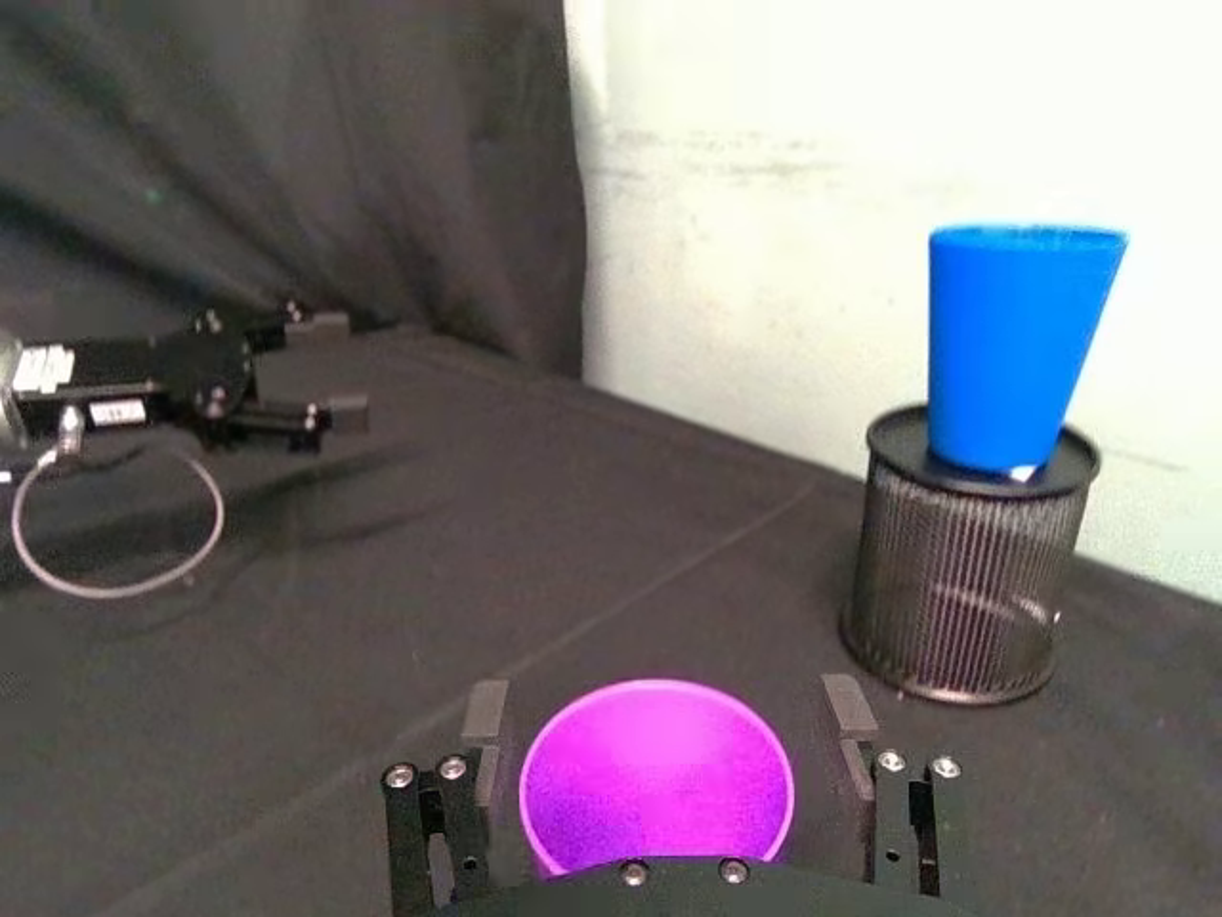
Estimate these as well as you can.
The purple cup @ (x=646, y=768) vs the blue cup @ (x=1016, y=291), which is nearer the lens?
purple cup
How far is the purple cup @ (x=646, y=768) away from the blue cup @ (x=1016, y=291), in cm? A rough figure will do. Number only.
19
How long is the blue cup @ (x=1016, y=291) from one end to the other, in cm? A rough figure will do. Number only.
9
